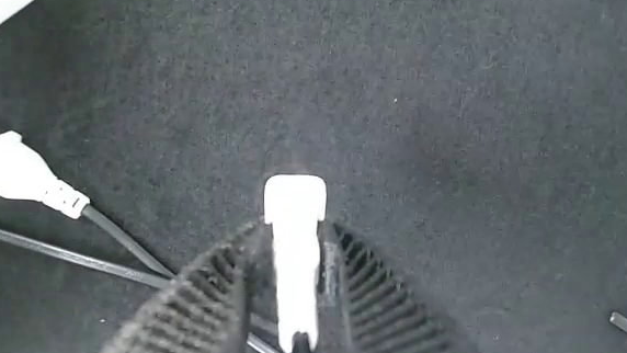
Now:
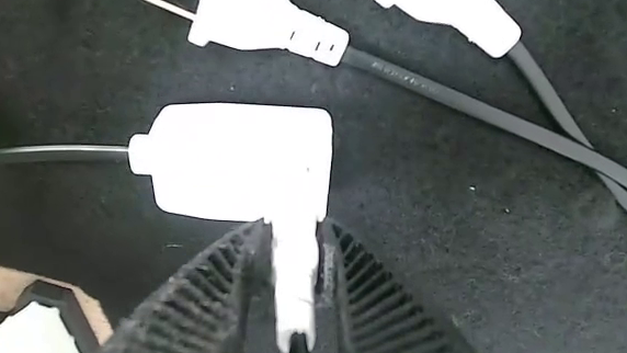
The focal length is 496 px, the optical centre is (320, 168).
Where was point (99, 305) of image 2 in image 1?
out of view
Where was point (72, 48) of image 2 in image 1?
out of view
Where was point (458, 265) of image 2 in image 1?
out of view
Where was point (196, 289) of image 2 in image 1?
on the gripper
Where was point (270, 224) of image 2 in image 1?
moved
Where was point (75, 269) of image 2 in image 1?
out of view
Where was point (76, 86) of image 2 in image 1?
out of view
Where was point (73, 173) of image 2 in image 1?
out of view
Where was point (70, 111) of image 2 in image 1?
out of view
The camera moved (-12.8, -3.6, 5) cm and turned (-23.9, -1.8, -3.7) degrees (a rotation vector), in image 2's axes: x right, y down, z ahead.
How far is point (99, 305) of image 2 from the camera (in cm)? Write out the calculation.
Match in image 1: out of view, so can't triangulate
Estimated depth ≈ 19.2 cm
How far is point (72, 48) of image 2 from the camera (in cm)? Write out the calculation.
Match in image 1: out of view, so can't triangulate
Estimated depth ≈ 14.0 cm
